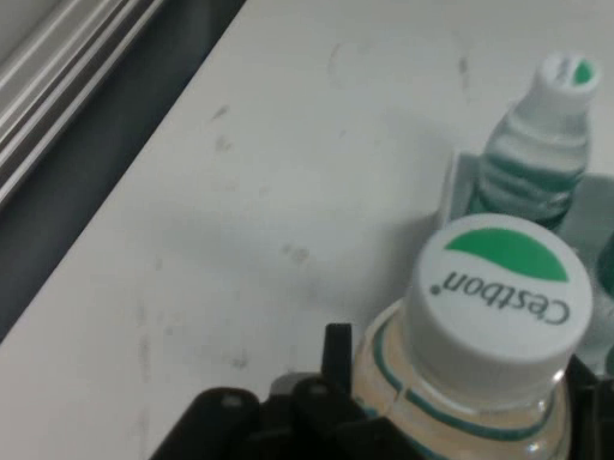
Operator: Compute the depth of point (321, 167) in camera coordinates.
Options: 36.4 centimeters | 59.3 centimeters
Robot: 59.3 centimeters
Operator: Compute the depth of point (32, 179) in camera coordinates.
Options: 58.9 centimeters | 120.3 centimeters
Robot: 58.9 centimeters
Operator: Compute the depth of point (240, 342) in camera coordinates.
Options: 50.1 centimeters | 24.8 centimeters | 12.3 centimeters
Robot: 50.1 centimeters
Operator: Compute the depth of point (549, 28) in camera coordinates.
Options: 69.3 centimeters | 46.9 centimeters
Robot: 69.3 centimeters
